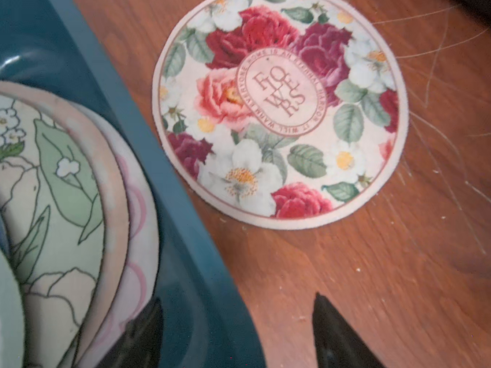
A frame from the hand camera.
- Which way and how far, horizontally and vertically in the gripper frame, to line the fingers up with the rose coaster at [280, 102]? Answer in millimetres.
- 29 millimetres right, 44 millimetres up
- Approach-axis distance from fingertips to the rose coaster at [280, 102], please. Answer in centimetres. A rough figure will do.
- 12 centimetres
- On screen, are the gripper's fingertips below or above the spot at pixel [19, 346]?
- above
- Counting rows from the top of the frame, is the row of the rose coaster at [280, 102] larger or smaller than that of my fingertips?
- smaller
